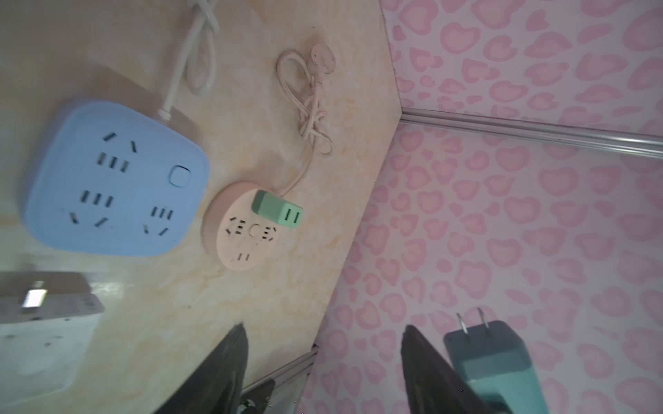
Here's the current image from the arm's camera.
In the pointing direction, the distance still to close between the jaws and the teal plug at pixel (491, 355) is 2.2 centimeters.
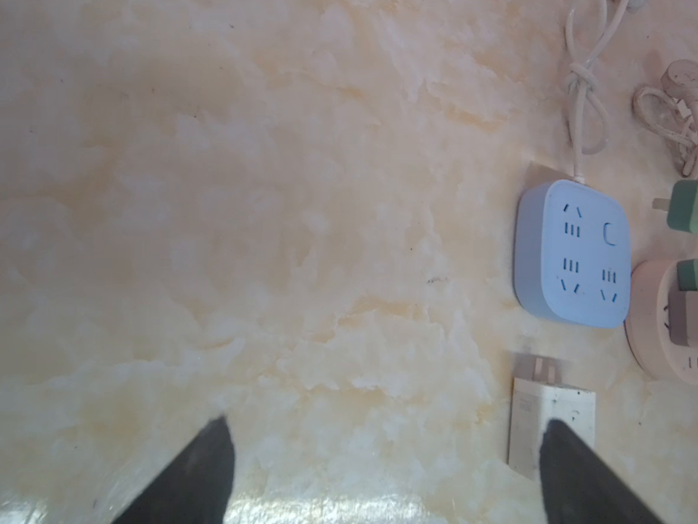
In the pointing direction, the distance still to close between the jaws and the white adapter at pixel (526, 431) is 11.7 centimeters.
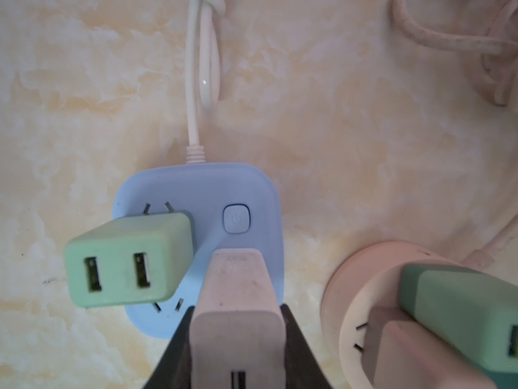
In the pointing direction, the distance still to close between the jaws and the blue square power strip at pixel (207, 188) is 4.9 centimeters.
